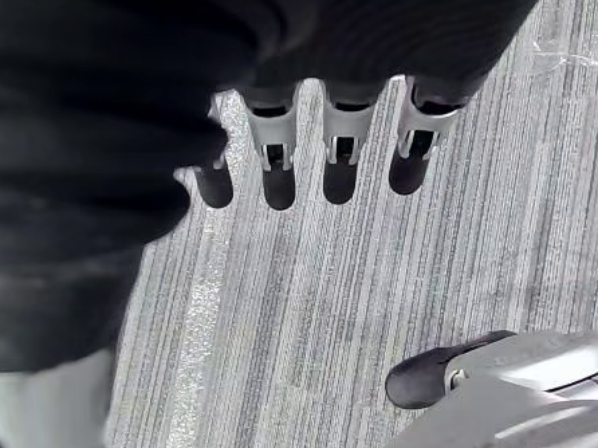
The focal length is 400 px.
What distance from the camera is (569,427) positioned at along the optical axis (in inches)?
4.64

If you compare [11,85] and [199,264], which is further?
[199,264]

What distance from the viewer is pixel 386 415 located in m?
0.543

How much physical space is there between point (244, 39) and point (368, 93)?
0.235 feet

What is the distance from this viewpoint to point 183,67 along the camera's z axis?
0.181ft

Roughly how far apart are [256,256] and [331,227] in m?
0.124

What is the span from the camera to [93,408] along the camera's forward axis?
2.31 inches

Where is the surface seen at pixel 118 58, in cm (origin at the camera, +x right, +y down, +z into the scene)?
(-2.1, -1.9, 4.8)

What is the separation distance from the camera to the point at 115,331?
0.206 ft

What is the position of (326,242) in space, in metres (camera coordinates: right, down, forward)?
(0.041, 0.028, 0.611)

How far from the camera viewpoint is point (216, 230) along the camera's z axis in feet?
2.137

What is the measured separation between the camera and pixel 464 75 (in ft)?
0.343

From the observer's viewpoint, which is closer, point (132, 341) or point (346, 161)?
point (346, 161)

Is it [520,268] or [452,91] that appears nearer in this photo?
[452,91]

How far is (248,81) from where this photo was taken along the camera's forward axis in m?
0.076

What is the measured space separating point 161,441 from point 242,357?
0.193 m

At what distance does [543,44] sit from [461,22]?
2.193 feet

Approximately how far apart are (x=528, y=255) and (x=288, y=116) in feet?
1.712

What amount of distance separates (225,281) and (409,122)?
51.5 cm

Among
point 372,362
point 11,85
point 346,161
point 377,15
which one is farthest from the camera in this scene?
point 372,362

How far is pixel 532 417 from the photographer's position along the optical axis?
0.440 ft

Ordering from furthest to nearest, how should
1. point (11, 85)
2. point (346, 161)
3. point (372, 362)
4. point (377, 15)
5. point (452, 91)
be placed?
point (372, 362) → point (346, 161) → point (452, 91) → point (377, 15) → point (11, 85)

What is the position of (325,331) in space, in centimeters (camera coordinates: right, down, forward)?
(3.9, 15.8, 58.3)
